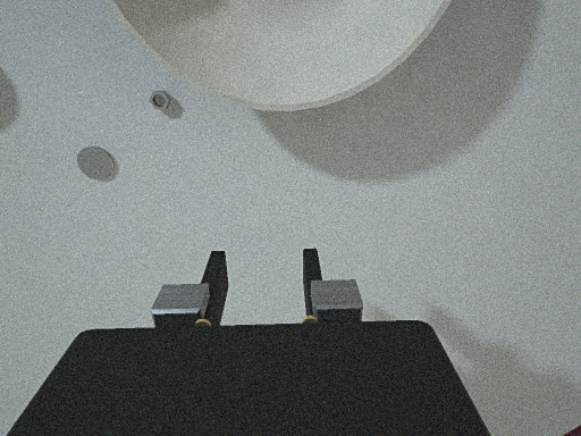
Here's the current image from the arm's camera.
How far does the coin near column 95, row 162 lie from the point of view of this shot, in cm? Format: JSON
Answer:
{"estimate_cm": 21.8}
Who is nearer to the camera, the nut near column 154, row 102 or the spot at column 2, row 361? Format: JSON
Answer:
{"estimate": "nut near column 154, row 102"}
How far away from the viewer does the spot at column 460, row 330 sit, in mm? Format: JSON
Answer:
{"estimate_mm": 289}
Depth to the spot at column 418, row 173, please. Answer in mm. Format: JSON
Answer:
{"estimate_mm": 232}
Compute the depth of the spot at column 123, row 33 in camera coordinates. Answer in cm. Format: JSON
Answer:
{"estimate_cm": 19.2}
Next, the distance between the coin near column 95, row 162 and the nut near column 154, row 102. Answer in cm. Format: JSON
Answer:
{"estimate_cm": 5.3}
